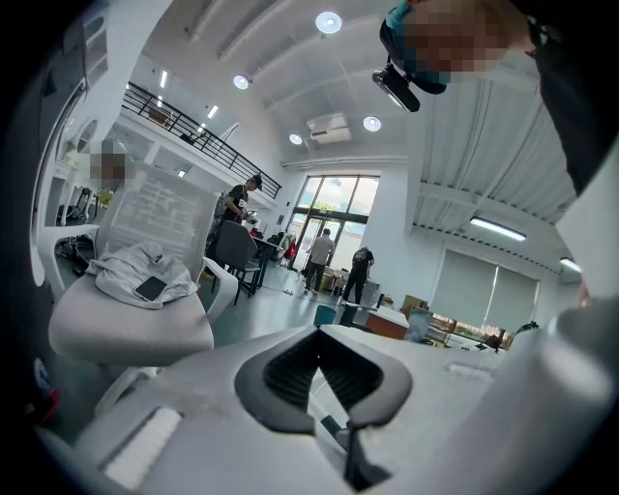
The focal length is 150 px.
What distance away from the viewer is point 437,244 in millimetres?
3159

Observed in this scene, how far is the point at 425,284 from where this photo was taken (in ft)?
10.357

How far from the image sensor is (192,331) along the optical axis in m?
0.297

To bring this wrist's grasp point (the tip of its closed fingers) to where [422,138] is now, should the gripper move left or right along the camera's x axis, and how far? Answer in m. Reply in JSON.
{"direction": "right", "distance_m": 1.154}

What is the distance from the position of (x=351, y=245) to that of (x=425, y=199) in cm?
255.4

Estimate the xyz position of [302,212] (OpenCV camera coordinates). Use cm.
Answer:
(-45.2, -159.3, 574.1)

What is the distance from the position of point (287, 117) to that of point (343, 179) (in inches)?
126.18

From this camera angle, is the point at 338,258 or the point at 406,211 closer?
the point at 406,211

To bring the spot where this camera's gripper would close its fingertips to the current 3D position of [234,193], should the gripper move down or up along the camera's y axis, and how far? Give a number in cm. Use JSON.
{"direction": "up", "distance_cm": 81.5}

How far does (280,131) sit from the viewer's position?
5.103m

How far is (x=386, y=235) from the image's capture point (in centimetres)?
386.4

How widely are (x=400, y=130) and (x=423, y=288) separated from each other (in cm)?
445.8

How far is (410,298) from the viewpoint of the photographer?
10.473 ft

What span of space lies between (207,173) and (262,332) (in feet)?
17.644

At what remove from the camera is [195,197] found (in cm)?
53.2

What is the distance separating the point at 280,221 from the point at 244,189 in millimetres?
4198

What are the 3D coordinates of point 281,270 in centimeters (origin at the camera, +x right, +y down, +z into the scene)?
(-101.1, 60.0, 458.7)

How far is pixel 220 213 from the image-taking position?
5.685ft

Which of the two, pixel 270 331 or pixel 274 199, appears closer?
pixel 270 331

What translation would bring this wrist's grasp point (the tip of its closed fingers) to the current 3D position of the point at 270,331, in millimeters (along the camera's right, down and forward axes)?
(-401, 672, 1093)

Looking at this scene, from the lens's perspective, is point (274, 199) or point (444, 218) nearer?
point (444, 218)

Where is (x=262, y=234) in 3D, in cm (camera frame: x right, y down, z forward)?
(-205.1, -69.3, 566.5)

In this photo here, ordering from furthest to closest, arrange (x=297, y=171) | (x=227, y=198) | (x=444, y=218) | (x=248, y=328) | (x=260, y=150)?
(x=297, y=171) → (x=260, y=150) → (x=444, y=218) → (x=227, y=198) → (x=248, y=328)

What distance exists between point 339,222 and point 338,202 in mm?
801

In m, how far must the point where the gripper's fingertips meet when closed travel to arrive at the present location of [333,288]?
3.834

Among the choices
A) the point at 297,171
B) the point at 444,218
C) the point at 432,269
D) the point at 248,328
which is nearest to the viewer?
the point at 248,328

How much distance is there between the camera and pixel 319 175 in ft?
18.765
